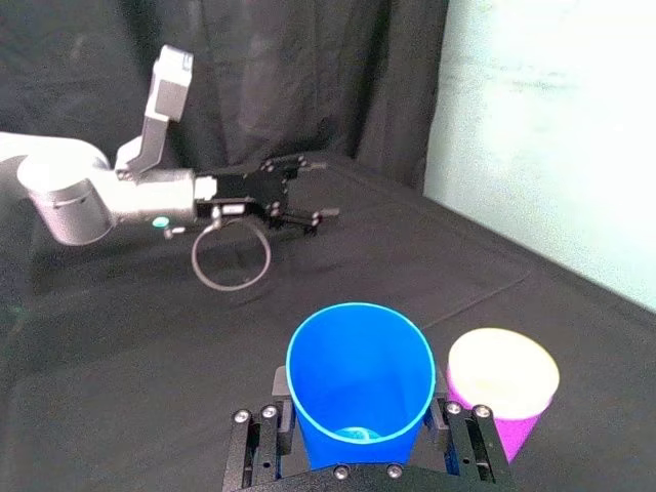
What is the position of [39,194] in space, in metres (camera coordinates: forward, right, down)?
(0.355, -0.260, -0.052)

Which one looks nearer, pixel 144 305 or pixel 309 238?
pixel 144 305

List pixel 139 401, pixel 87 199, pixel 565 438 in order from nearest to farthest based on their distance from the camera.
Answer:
1. pixel 565 438
2. pixel 139 401
3. pixel 87 199

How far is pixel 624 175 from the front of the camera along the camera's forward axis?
2.150 feet

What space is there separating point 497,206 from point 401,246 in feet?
1.463

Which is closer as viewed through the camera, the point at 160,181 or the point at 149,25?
the point at 160,181

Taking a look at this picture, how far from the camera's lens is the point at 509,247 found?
21.72 inches

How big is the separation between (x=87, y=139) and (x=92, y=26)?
0.193m

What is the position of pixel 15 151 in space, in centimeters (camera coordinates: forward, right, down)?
(38.1, -30.1, -9.7)

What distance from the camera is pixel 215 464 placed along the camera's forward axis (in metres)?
0.298

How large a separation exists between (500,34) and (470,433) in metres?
0.848

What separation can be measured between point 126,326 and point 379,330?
0.350 meters

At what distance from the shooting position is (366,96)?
2.866 feet

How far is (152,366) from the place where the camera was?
38.2 cm

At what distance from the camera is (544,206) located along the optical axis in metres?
0.798

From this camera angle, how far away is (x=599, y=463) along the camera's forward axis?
29.3cm

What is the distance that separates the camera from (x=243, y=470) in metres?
0.136
